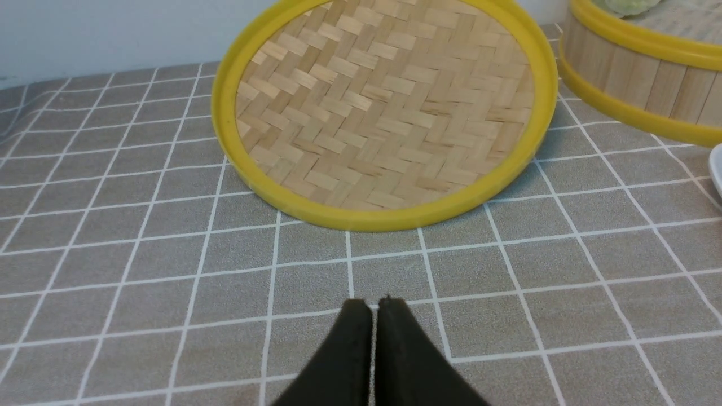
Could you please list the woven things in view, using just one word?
Trays

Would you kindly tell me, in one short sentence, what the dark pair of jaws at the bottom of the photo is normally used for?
It is normally used for grasping and holding objects.

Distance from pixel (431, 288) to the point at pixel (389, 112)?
About 15.8 cm

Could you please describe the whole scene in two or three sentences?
A round woven tray with a yellow rim lies on a grey tiled surface with pale grout lines. Part of a similar yellow-rimmed tray holding something pale green is at the upper right, with the edge of a white object below it. Dark gripper fingers reach in from the bottom of the view.

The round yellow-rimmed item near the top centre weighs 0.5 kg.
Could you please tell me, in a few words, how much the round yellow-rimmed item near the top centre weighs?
It weighs 0.5 kg.

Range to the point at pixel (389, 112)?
About 39.3 cm

